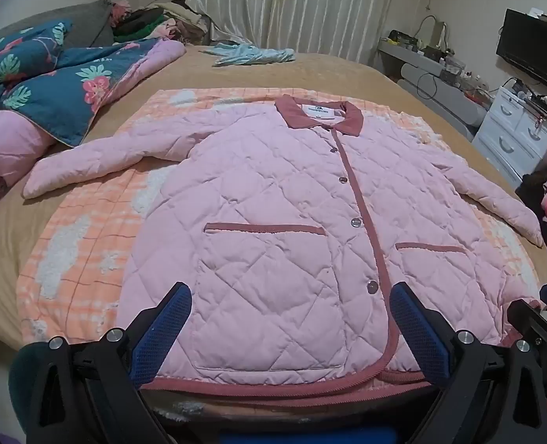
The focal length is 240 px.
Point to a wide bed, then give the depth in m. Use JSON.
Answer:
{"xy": [328, 75], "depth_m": 0.994}

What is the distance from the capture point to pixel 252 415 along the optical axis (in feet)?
0.64

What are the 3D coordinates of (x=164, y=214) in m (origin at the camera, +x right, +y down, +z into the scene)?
(-0.137, -0.009, 0.283)

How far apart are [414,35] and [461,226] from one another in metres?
3.20

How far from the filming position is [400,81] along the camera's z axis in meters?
1.91

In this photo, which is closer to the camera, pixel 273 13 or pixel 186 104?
pixel 186 104

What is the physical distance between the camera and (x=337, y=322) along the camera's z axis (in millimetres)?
218

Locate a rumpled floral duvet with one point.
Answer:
(53, 83)

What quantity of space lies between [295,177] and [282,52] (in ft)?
3.62

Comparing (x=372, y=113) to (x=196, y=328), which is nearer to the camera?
(x=196, y=328)

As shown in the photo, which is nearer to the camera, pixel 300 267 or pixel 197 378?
pixel 197 378

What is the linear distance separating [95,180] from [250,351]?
41.9 cm

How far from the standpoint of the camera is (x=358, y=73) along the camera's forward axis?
117.3 centimetres

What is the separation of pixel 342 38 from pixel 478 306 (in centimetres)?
297.7

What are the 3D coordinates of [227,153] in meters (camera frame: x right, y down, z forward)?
(-0.080, -0.116, 0.398)

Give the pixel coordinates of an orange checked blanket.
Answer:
[77,244]

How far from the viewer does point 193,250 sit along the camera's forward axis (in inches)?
9.96

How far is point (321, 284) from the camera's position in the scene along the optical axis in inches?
9.40

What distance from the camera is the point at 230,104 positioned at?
62.1 centimetres

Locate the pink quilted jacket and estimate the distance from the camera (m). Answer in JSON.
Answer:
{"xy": [289, 221], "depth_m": 0.296}

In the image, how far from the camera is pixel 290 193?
1.109 ft
